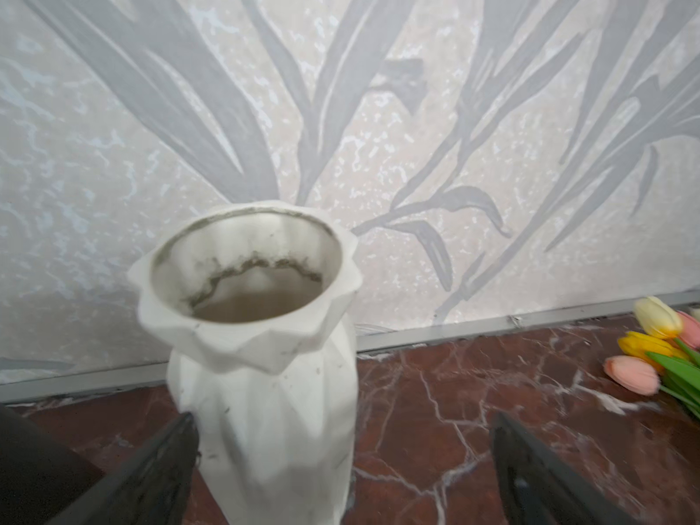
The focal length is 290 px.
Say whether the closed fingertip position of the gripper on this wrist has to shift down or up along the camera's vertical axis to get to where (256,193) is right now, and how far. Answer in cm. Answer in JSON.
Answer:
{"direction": "up", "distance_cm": 10.9}

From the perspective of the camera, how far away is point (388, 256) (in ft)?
1.12

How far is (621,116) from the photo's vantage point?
1.004 ft

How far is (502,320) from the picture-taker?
44.1 cm

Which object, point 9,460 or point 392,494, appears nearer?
point 9,460

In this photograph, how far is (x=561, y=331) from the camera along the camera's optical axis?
408 mm

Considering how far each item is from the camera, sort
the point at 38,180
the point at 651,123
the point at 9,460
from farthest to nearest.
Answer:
the point at 651,123, the point at 38,180, the point at 9,460

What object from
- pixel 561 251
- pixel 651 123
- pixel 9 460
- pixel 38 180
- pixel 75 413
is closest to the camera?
pixel 9 460

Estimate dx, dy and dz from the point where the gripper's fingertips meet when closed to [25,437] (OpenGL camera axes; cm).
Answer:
(-15.8, -3.1, -4.8)

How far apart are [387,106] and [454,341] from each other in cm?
27.8

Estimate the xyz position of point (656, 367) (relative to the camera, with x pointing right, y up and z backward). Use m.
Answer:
(0.341, -0.110, -0.336)

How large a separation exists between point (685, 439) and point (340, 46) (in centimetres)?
48.2

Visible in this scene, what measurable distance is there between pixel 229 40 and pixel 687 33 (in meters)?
0.40

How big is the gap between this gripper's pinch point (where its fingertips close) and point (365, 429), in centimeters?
22.5

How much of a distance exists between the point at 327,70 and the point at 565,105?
23.2 cm

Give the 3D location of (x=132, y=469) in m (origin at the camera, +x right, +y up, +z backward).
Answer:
(-0.052, -0.046, -0.069)

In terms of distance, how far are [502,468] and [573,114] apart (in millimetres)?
331

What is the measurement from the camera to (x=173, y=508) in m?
0.08

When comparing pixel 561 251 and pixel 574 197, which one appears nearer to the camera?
pixel 574 197

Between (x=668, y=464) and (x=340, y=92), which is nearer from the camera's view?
(x=340, y=92)

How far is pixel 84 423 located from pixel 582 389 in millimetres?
526

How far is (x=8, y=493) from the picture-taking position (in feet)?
0.42

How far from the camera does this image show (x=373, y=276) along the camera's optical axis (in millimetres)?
353

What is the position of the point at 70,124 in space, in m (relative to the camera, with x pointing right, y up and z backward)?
(-0.201, 0.093, -0.205)

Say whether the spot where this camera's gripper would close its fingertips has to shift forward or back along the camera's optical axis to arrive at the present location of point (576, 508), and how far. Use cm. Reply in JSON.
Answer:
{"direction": "back", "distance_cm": 3.3}

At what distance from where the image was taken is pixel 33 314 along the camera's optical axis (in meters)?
0.28

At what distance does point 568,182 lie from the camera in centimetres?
33.9
